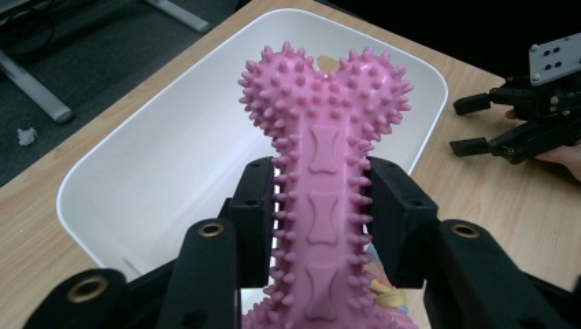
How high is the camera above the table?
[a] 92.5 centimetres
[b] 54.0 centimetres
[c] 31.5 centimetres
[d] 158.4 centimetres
[c] 31.5 centimetres
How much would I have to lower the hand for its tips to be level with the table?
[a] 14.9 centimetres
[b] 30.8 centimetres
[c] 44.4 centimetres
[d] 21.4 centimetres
[d] 21.4 centimetres
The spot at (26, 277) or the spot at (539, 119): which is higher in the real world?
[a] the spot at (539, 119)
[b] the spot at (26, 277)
[a] the spot at (539, 119)
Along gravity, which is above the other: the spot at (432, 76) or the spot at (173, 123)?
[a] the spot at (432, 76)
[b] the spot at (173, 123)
[a] the spot at (432, 76)
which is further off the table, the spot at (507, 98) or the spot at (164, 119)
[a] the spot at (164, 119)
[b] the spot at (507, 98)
[a] the spot at (164, 119)
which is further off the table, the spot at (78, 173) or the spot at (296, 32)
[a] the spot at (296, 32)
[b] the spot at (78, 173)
[b] the spot at (78, 173)
